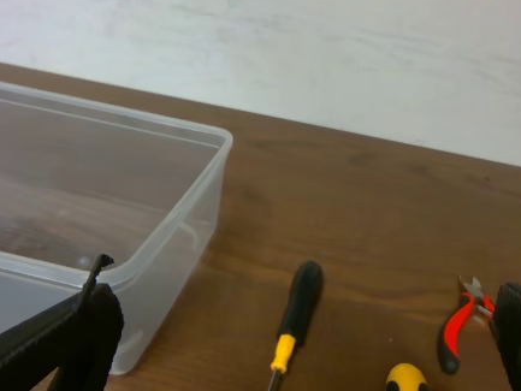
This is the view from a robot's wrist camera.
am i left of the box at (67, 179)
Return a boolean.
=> False
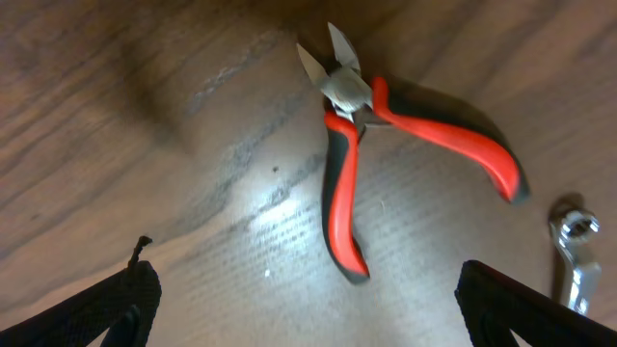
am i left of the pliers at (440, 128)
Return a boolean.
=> True
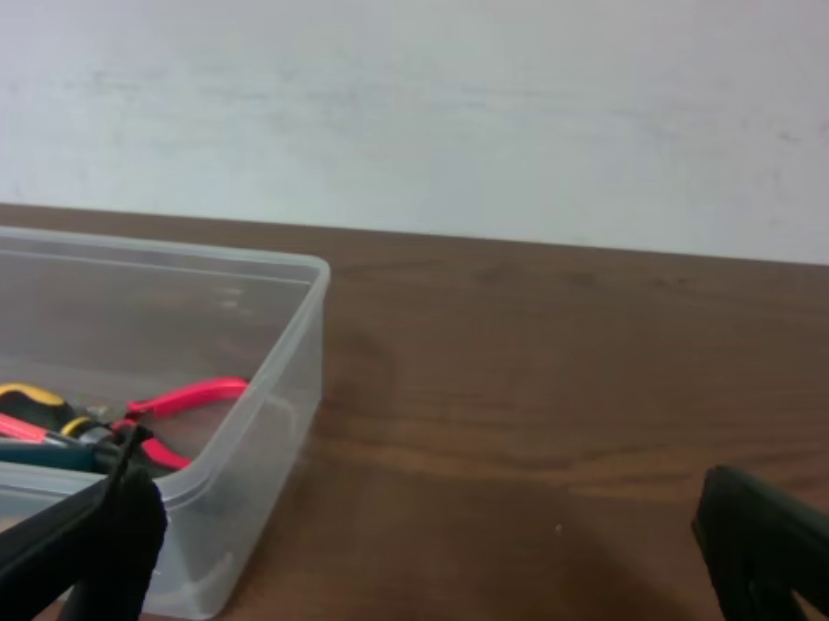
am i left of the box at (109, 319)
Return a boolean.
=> False
